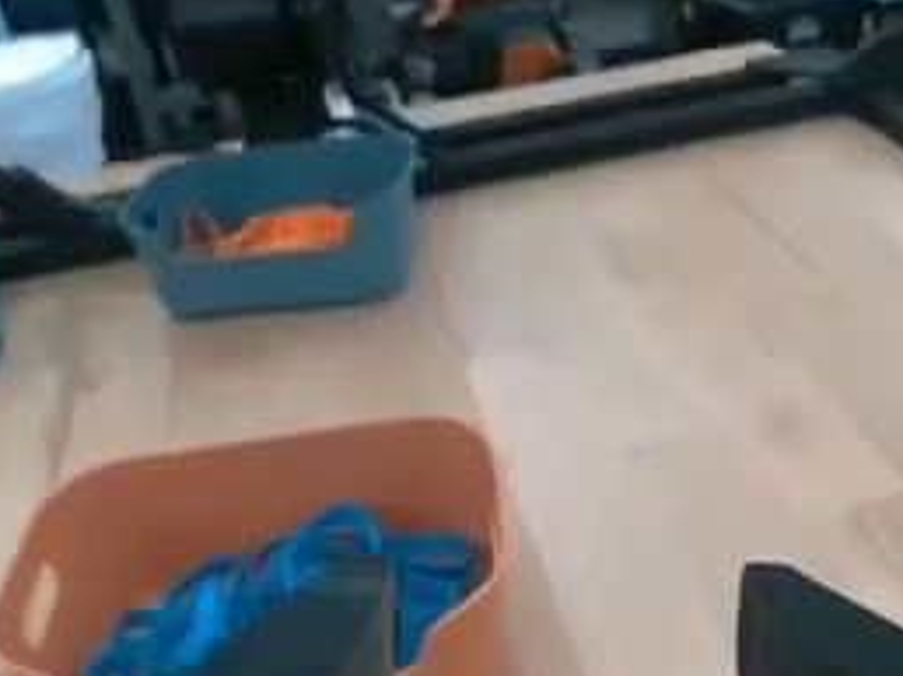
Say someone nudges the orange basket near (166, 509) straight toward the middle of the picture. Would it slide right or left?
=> Right
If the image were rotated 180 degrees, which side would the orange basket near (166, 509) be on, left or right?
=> Right
